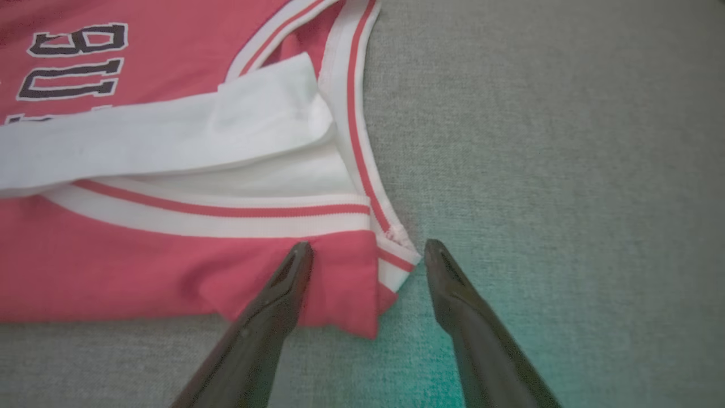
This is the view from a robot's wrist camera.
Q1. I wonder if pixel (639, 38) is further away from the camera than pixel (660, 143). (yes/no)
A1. yes

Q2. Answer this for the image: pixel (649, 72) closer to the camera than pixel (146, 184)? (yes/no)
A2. no

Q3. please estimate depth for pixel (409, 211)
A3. 11.9 centimetres

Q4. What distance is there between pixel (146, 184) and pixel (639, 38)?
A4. 28.1 centimetres

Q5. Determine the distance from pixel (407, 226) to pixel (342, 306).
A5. 4.2 centimetres

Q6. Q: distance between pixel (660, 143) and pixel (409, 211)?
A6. 13.8 centimetres

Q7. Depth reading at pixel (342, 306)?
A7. 10.0 centimetres

